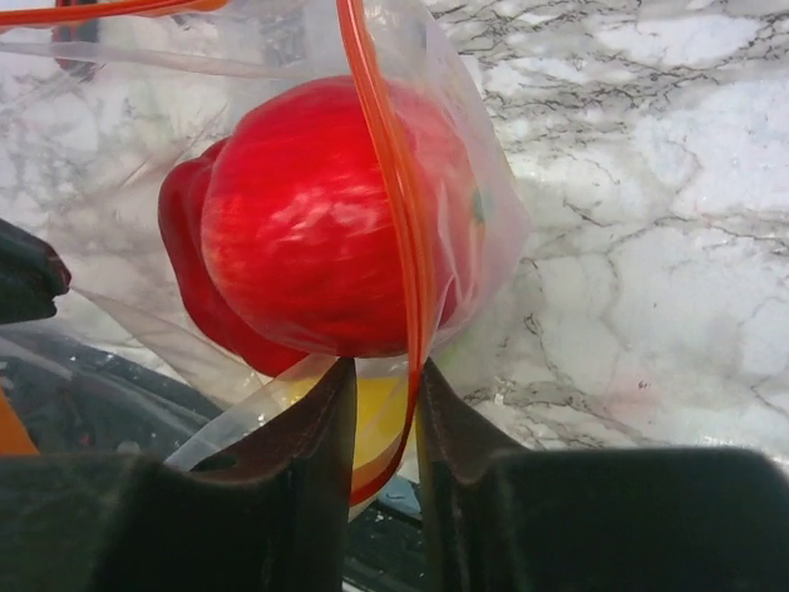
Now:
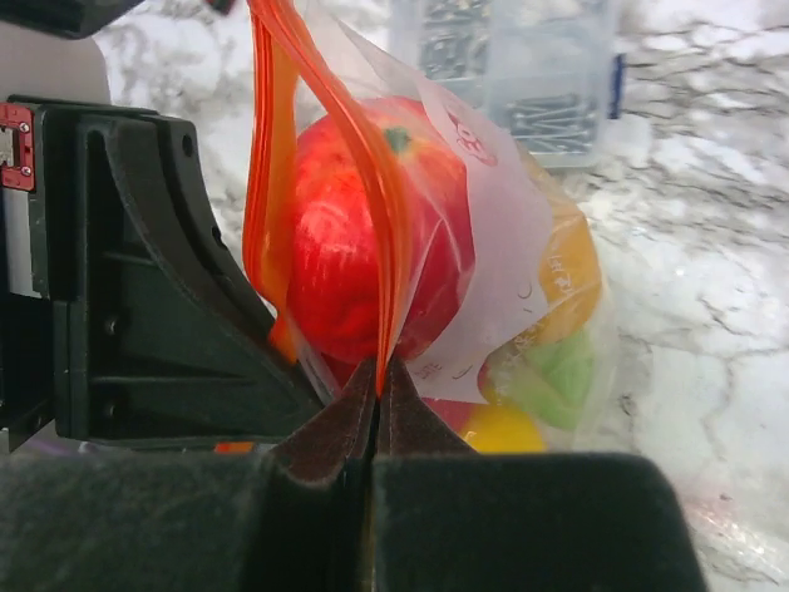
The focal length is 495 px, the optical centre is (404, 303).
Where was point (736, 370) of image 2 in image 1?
[616, 259]
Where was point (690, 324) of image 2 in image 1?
[564, 230]
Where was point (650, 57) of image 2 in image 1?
[459, 1]
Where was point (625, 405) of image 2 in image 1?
[530, 326]
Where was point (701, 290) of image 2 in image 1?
[564, 195]
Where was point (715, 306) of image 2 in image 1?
[580, 206]
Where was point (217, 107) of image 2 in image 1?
[102, 164]
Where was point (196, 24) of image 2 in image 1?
[69, 96]
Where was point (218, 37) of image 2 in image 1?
[88, 101]
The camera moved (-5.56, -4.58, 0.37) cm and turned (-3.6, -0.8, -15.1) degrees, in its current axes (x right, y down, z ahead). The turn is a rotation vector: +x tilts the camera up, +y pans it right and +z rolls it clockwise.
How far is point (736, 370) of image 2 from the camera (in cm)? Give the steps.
In image 1: (616, 259)
Lens distortion: small
Without the rotation = (616, 259) rotated by (3.6, 0.8, 15.1) degrees = (633, 286)
Parallax in x = 633 - 736 = -103 px
Pixels from centre = 633 - 404 = 229 px
Depth = (focal length * move right - pixels from centre * move ahead) / parallax = (495 * (-5.56) - 229 * 0.37) / (-103) = (-2752.2 - 84.73) / (-103) = -2836.93 / (-103) = 27.5 cm
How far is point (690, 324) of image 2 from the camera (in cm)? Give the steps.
In image 1: (564, 230)
Lens distortion: small
Without the rotation = (564, 230) rotated by (3.6, 0.8, 15.1) degrees = (591, 244)
Parallax in x = 591 - 690 = -99 px
Pixels from centre = 591 - 404 = 187 px
Depth = (focal length * move right - pixels from centre * move ahead) / parallax = (495 * (-5.56) - 187 * 0.37) / (-99) = (-2752.2 - 69.19) / (-99) = -2821.39 / (-99) = 28.5 cm
